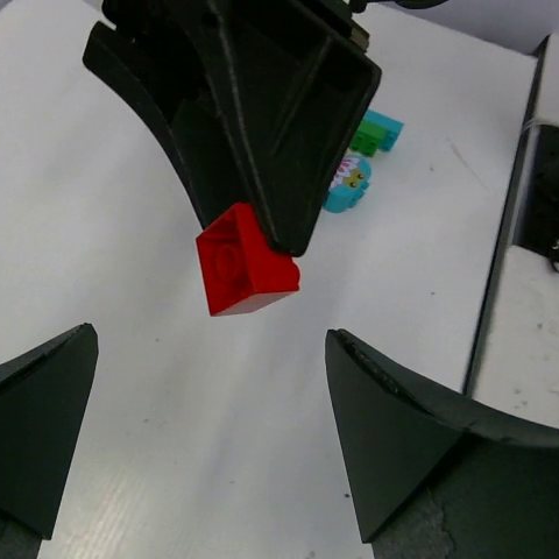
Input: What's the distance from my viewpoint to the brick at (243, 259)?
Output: 6.1 in
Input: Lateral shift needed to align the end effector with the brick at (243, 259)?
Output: 0.4 in right
